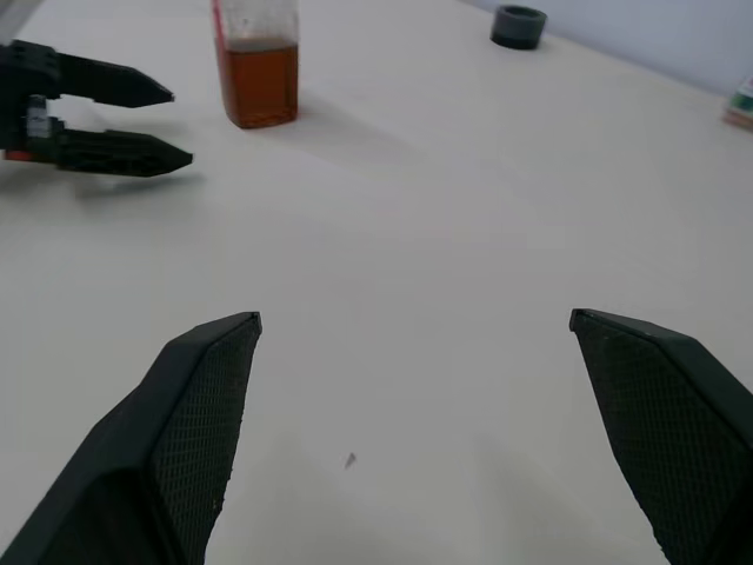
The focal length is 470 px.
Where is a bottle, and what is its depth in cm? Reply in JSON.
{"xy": [254, 30], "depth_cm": 31.7}
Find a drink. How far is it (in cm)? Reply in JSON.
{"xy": [257, 67], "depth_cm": 33.9}
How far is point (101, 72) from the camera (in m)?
0.322
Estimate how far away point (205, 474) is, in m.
0.070
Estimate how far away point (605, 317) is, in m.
0.093
